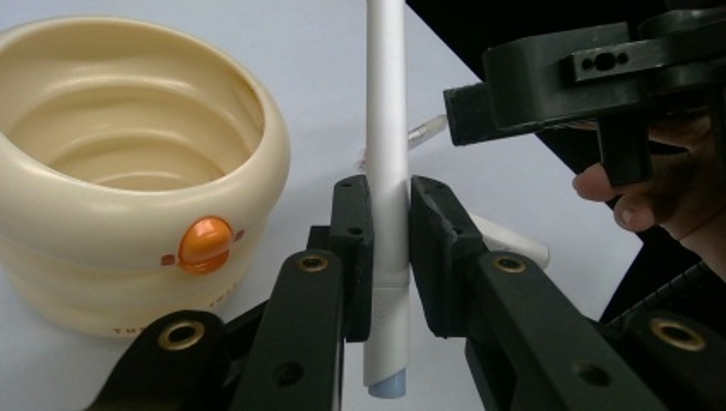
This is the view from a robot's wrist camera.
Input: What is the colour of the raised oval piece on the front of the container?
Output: Bright orange
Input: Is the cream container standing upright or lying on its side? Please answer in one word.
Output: Upright
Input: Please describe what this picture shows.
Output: A black gripper holds a slim white pen beside a cream ribbed container on a pale surface, while a hand and another black mechanical device holding a thin object appear at the right.
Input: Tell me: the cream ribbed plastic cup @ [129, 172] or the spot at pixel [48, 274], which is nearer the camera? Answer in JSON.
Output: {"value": "spot at pixel [48, 274]"}
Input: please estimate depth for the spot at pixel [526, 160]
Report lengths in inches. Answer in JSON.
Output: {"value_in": 16.8}
